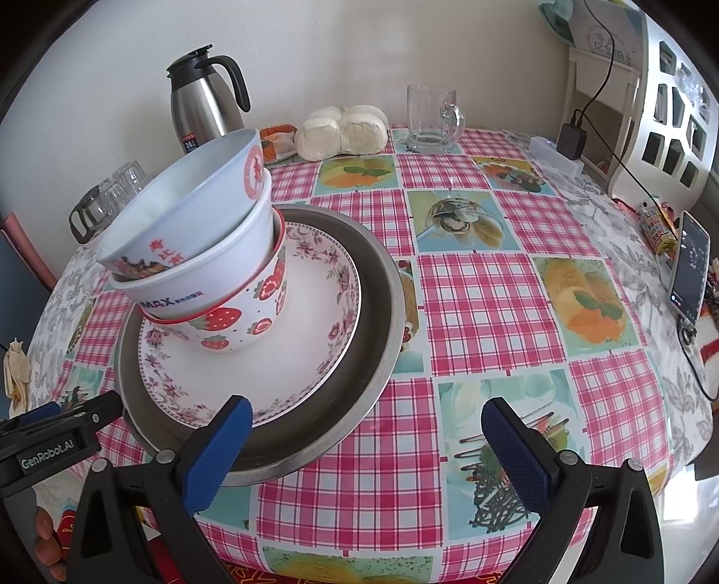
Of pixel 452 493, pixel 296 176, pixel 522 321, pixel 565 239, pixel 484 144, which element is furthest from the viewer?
pixel 484 144

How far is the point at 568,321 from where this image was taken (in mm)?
204

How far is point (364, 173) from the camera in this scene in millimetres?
355

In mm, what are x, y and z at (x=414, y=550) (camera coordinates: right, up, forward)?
(31, -147, 125)

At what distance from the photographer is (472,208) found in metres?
0.295

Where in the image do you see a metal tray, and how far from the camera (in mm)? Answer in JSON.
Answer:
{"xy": [378, 288], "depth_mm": 177}

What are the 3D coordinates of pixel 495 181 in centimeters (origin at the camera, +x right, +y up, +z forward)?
(18.7, 19.3, 32.8)

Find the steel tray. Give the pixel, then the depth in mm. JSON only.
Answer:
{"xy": [382, 315], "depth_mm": 165}

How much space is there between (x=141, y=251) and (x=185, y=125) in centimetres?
43.7

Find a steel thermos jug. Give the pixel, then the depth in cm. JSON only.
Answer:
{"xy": [202, 112], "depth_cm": 30.7}

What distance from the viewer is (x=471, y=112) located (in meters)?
0.469

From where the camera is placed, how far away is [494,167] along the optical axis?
13.88 inches

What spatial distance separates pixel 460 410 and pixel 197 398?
181mm

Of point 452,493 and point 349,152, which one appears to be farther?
point 349,152

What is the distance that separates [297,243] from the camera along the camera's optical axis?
22.3 centimetres

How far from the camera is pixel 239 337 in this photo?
0.157 meters

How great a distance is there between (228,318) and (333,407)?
0.240 feet

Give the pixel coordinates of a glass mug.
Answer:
(432, 119)

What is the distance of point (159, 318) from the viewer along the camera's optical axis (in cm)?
12.1

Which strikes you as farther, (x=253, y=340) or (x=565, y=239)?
(x=565, y=239)

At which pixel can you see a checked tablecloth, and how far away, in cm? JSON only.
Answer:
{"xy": [472, 288], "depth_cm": 23.3}

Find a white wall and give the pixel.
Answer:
(337,54)

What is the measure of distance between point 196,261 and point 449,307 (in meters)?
0.190
